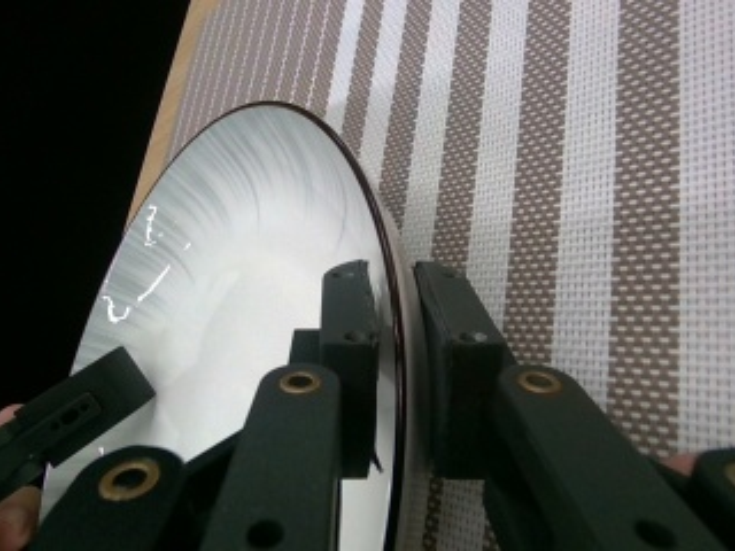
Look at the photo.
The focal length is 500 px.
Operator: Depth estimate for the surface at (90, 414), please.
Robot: 0.166 m
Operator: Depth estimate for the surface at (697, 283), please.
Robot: 0.089 m
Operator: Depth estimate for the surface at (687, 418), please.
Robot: 0.084 m
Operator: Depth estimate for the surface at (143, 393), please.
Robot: 0.182 m
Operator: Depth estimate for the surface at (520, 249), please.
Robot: 0.114 m
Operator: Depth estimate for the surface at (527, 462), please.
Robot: 0.062 m
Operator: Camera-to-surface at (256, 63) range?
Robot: 0.237 m
